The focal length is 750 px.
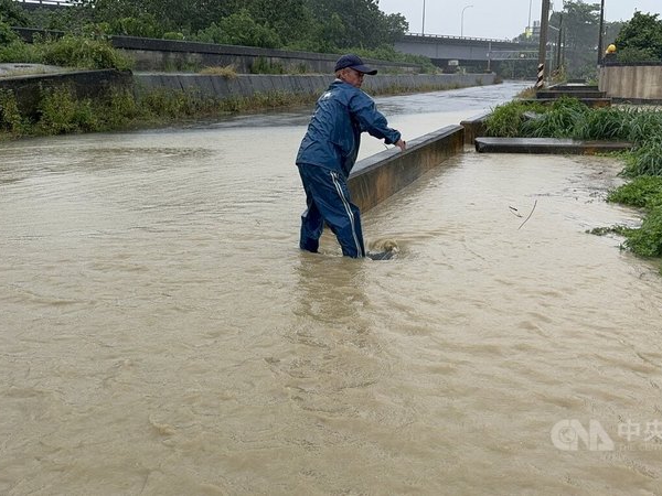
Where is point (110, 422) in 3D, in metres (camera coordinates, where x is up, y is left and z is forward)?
(-0.73, 0.91, 3.16)

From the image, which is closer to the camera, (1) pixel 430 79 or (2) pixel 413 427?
(2) pixel 413 427

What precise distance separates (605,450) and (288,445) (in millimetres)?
1257

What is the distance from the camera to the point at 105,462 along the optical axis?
2.86 meters

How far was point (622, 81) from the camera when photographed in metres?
28.2

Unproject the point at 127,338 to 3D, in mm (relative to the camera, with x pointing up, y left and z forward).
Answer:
(-491, 1098, 4096)

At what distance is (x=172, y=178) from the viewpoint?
1014cm

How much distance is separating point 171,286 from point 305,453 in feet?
7.98

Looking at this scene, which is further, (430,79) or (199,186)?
(430,79)

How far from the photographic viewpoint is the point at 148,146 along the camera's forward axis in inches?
573

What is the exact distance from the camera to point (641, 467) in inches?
111

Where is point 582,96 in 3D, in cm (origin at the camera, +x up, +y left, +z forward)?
(563, -930, 2748)

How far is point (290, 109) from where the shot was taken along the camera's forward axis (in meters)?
27.5

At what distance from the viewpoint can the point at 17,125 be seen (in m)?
15.5

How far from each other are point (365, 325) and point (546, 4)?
2900 centimetres

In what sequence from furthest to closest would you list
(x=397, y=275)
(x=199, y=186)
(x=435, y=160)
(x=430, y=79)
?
(x=430, y=79)
(x=435, y=160)
(x=199, y=186)
(x=397, y=275)

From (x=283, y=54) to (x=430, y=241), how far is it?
29.2 meters

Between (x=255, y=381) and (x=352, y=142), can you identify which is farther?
(x=352, y=142)

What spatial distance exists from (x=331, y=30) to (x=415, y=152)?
52.7 meters

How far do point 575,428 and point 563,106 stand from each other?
13.5 m

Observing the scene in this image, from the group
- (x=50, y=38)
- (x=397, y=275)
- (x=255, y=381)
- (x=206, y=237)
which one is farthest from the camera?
(x=50, y=38)

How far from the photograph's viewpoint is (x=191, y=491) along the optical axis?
8.81 ft

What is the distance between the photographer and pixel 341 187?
5.69 m
